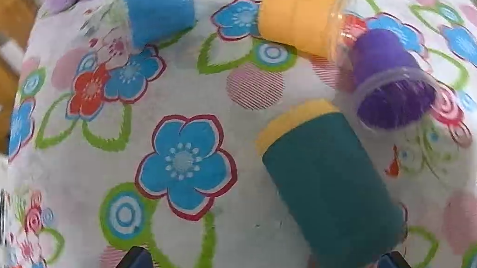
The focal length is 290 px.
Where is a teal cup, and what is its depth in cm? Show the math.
Location: (326, 189)
Edge pixels: (292, 217), (376, 169)
Apparent span = sqrt((376 - 292)^2 + (217 - 169)^2) = 97 px
Real span ≈ 6.2 cm
Depth = focal length * real span / apparent span = 290 * 6.2 / 97 = 18.5 cm
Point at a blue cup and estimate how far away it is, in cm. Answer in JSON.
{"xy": [158, 12], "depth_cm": 24.5}
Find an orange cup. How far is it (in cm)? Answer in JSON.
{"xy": [302, 22], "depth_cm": 22.5}
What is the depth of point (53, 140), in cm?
24.7
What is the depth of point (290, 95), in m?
0.255
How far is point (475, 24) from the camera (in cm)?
30.4
